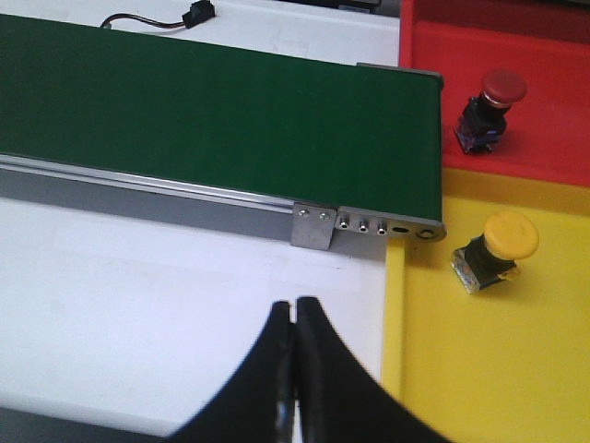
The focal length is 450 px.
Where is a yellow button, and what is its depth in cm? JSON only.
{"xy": [511, 234], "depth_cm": 32.5}
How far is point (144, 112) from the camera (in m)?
0.372
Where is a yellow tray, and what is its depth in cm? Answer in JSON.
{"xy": [490, 365], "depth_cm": 34.9}
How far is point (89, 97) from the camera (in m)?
0.377
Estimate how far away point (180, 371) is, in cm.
34.0
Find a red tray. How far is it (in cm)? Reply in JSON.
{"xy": [459, 39], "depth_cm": 53.9}
